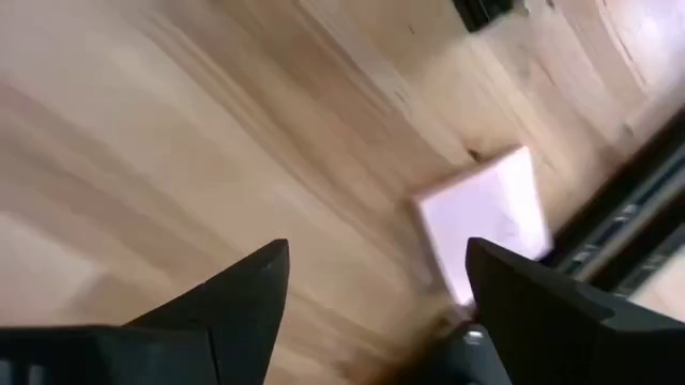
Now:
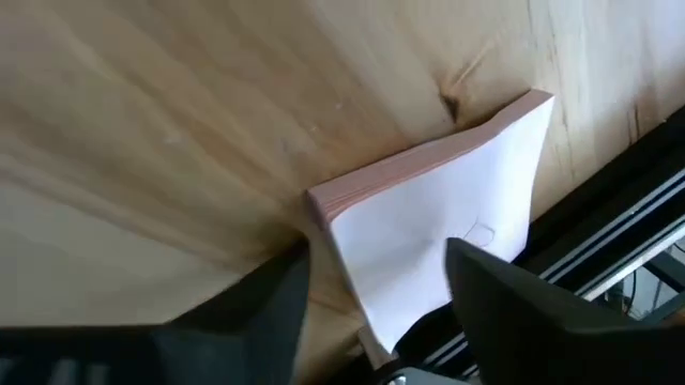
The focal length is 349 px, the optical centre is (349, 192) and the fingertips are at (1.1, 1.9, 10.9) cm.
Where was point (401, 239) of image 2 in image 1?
[461, 225]
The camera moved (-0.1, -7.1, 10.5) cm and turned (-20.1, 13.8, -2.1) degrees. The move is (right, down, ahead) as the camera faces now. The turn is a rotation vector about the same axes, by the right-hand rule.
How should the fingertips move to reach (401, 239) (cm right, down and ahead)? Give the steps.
Same point in image 1: (461, 225)
Lens distortion: small
With the camera's turn undone = (461, 225) rotated by (20.1, -13.8, 2.1) degrees = (375, 104)
Parallax in y = 104 - 239 = -135 px
Pixels from centre = 104 - 192 = -88 px
Depth = (focal length * move down - pixels from centre * move ahead) / parallax = (349 * (-7.1) - (-88) * 10.5) / (-135) = (-2477.9 - (-924)) / (-135) = -1553.9 / (-135) = 11.5 cm
Right of the camera = (x - centre x) * depth / focal length = (401 - 349) * 11.5 / 349 = 1.7 cm
Down from the camera = (y - centre y) * depth / focal length = (239 - 192) * 11.5 / 349 = 1.5 cm
Offset = (right, down, depth) - fingertips = (1.7, 1.5, 11.5) - (1.1, 1.9, 10.9) = (0.6, -0.4, 0.6) cm
Between the fingers? maybe
